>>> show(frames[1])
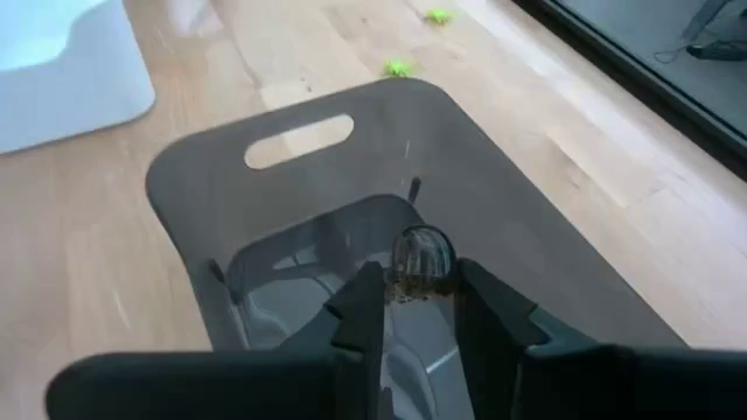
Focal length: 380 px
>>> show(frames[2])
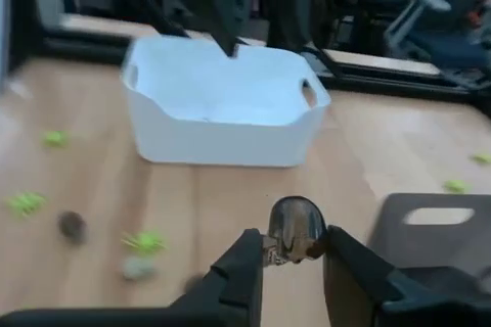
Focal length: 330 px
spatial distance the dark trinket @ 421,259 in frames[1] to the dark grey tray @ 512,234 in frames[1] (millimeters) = 88
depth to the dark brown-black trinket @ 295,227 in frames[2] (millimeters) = 101
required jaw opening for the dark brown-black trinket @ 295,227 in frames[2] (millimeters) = 18
